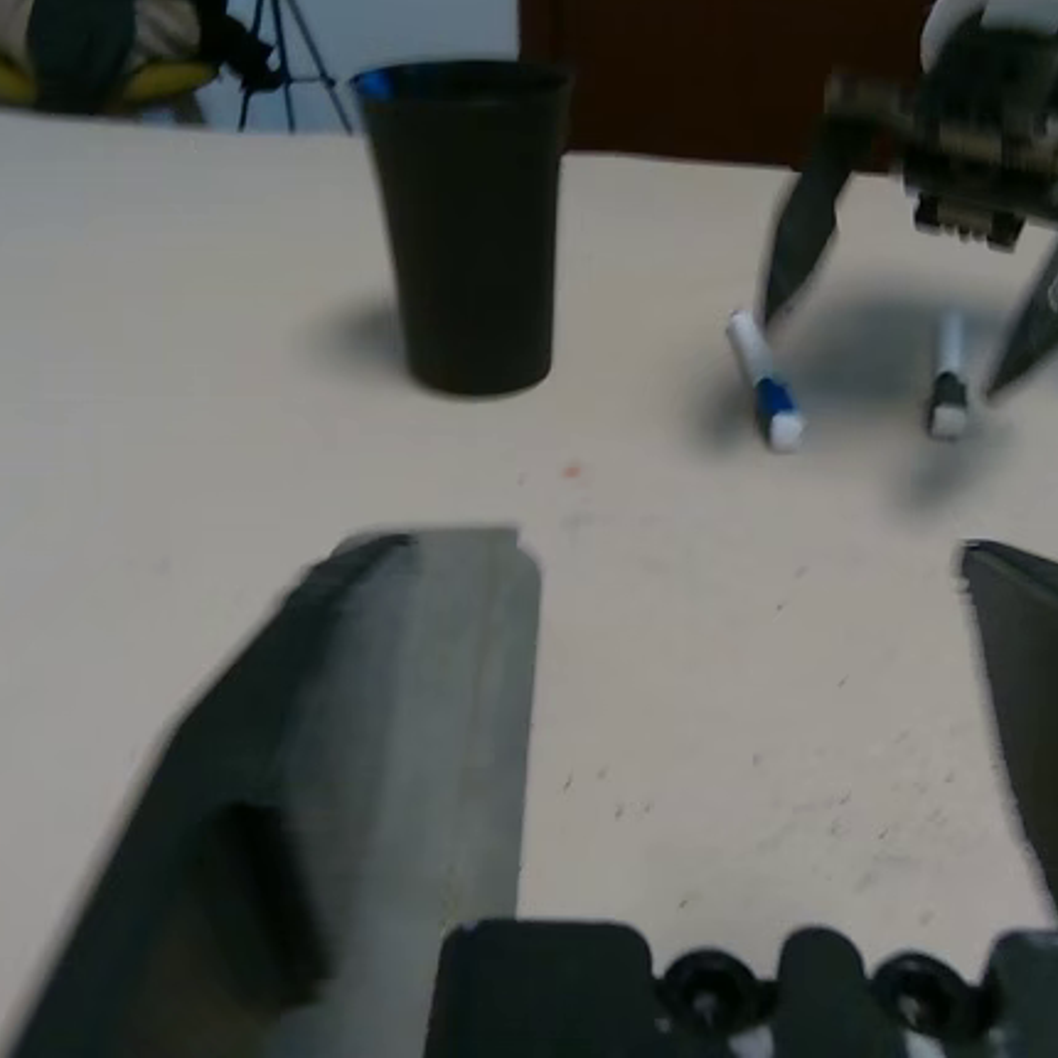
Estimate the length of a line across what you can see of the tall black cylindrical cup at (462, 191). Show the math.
True span ≈ 12.9 cm
Edge pixels: (462, 62), (462, 392)
Span in pixels = 392 − 62 = 330 px
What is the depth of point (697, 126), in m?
2.09
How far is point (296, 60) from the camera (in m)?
2.25
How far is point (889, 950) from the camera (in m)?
0.19
